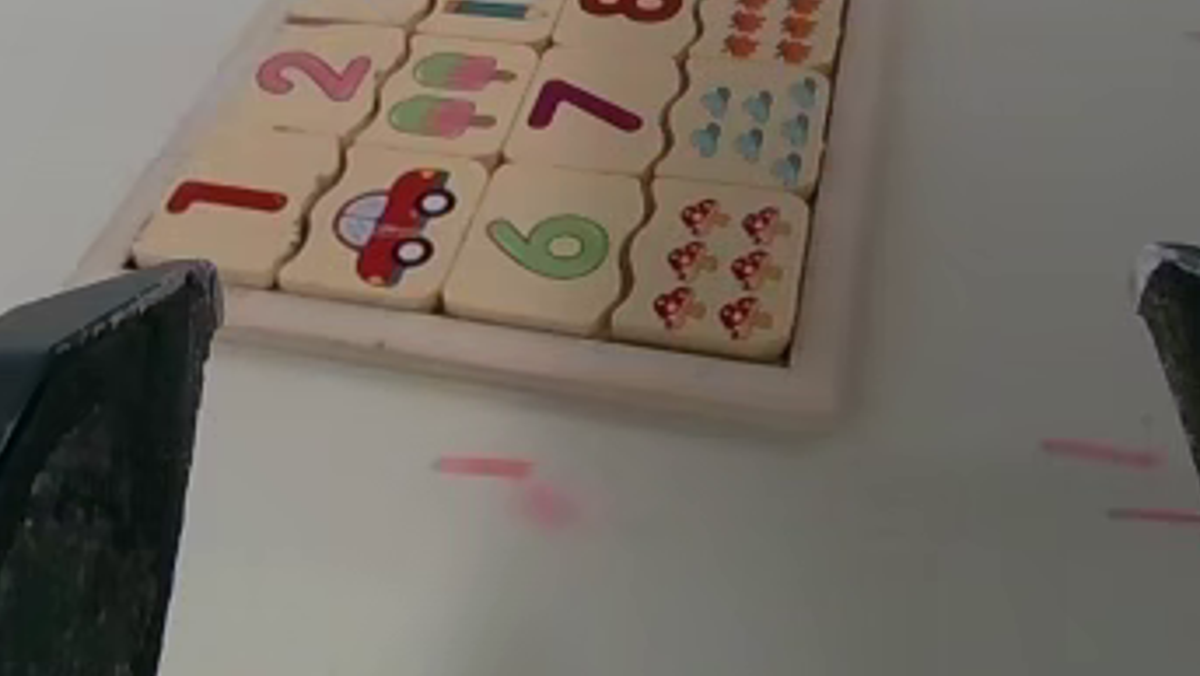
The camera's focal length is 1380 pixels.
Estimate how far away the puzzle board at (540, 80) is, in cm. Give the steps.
Physical span: about 12.6 cm
Edges: (242, 42), (873, 124)
Span in pixels = sqrt((873 - 242)^2 + (124 - 42)^2) = 636 px
Depth = focal length * physical span / span in pixels = 1380 * 12.6 / 636 = 27.3 cm
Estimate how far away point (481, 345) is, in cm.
21.6
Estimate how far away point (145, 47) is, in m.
0.285
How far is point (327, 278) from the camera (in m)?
0.227
